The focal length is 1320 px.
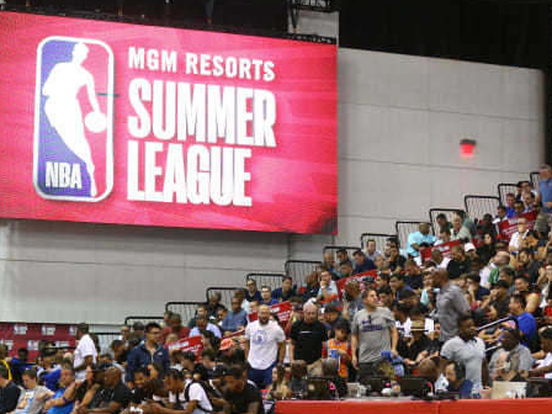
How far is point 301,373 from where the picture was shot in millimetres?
13511

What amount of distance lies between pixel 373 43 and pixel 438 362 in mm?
14306

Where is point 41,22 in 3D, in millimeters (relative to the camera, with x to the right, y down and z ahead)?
(-4176, -3282, 23769)

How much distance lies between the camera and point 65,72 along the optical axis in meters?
23.9

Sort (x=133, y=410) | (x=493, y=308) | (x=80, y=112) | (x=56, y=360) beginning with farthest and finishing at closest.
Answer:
(x=80, y=112)
(x=56, y=360)
(x=493, y=308)
(x=133, y=410)

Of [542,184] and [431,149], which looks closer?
[542,184]

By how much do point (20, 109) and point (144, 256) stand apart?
11.8 ft

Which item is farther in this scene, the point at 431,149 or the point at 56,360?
the point at 431,149

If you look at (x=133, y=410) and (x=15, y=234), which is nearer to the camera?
(x=133, y=410)

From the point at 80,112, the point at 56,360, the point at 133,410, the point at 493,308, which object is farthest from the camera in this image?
the point at 80,112

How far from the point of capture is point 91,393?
15.6 m

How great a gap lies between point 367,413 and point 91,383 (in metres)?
5.22

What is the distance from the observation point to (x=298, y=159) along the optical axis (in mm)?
25018

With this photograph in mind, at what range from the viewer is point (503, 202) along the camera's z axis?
26944mm

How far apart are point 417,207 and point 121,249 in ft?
19.9

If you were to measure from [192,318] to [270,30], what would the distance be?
6.14 metres

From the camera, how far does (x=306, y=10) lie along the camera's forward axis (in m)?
26.1

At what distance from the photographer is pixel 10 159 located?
2334 centimetres

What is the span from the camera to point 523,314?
609 inches

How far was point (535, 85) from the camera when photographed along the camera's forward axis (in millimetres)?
27804

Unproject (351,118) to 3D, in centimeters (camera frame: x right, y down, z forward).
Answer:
(150, -175, 2619)

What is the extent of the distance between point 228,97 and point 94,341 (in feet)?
21.5

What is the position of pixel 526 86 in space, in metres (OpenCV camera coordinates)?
(5.29, -2.54, 27.70)
